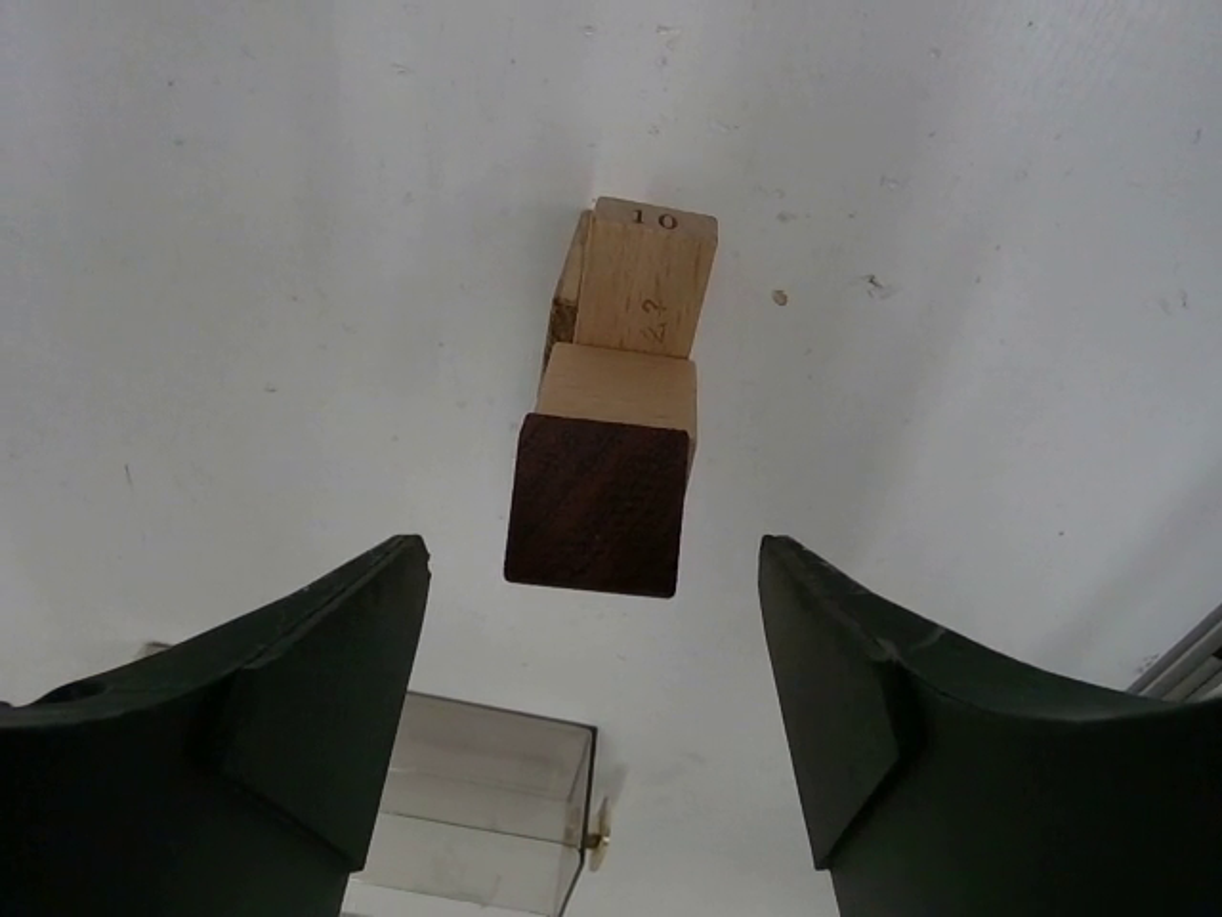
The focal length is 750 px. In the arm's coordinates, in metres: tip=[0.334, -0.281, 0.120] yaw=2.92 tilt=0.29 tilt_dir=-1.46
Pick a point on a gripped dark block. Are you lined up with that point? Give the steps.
Gripped dark block: at (596, 516)
Spot straight below the gripper: (587, 550)
Gap right in the picture ~ 0.003 m
Gap up in the picture ~ 0.017 m
Picture right, in the arm's axes = (cos(yaw), sin(yaw)) = (cos(2.92), sin(2.92)) = (-0.976, 0.220)
Picture up, in the arm's axes = (-sin(yaw), cos(yaw)) = (-0.220, -0.976)
Move = gap right * picture right + gap up * picture up = 0.003 * (-0.976, 0.220) + 0.017 * (-0.220, -0.976) = (-0.007, -0.016) m
New position = tip + move = (0.334, -0.281) + (-0.007, -0.016) = (0.327, -0.297) m
Distance to move = sqrt((-0.007)**2 + (-0.016)**2) = 0.017 m
Lined up (within 0.02 m)? 0.017 < 0.02, so yes
